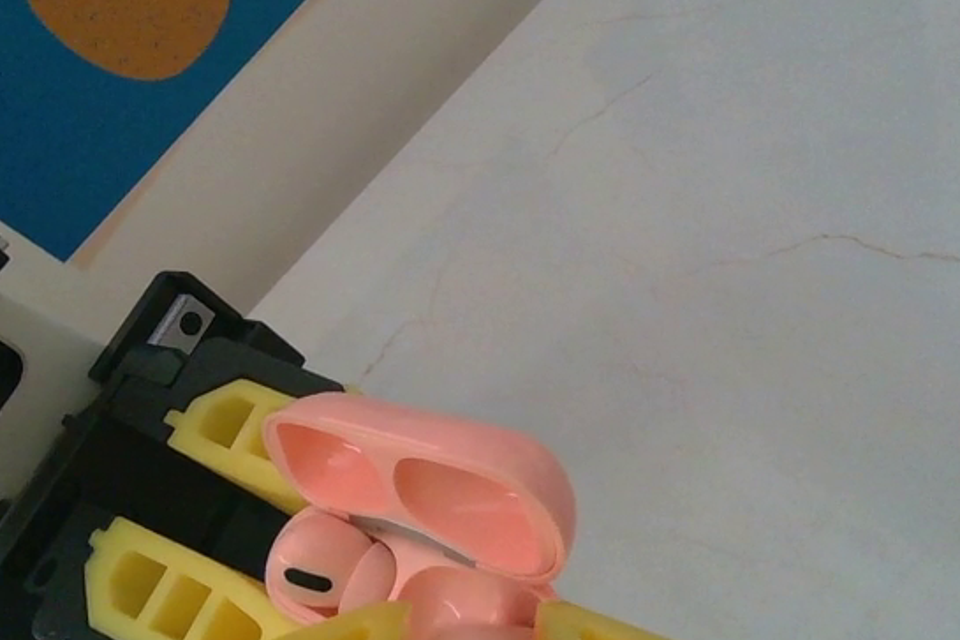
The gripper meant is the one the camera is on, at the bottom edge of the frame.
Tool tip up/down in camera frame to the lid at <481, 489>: up
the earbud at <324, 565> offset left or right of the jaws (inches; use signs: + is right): -1.0
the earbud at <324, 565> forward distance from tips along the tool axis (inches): 0.7
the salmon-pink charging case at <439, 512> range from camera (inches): 4.1
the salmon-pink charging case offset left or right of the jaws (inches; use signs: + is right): -0.2
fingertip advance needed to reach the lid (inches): 0.5
